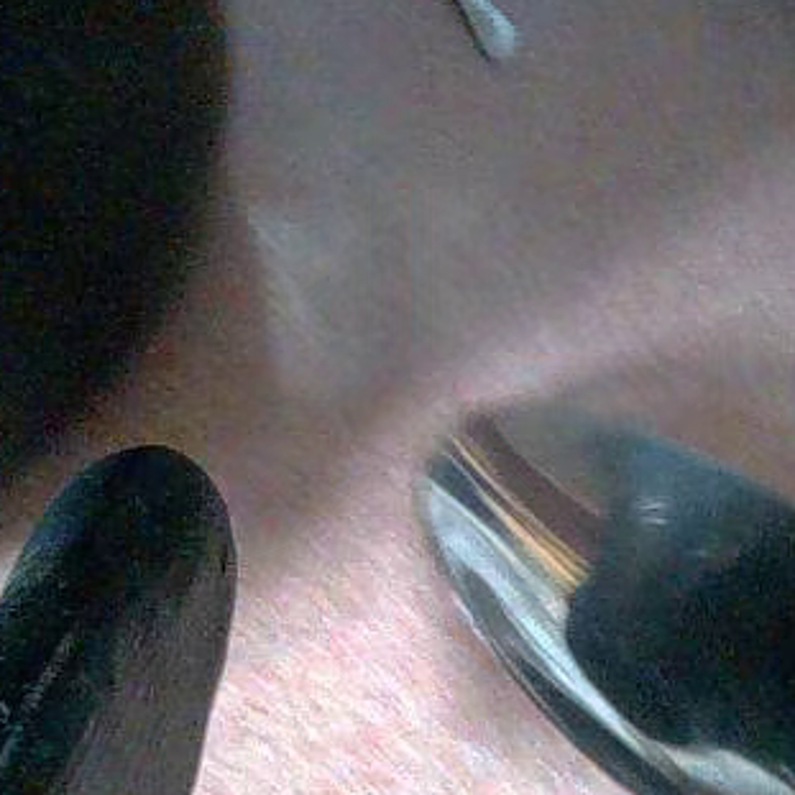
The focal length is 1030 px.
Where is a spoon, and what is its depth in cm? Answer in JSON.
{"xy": [683, 622], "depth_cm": 11.3}
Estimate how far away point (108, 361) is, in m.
0.137
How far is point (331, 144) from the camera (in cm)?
16.6
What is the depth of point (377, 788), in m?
0.116
